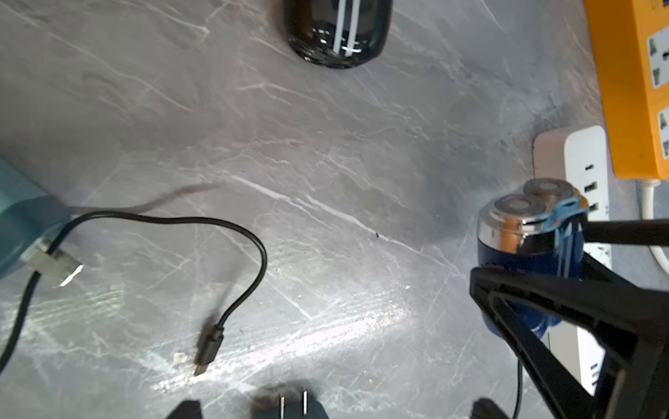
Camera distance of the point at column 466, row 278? 10.0 in from the camera.
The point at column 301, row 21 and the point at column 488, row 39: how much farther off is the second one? That's about 2.7 in.
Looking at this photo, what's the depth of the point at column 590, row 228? Roughly 6.9 in from the viewpoint.
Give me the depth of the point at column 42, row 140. That's 6.4 in.
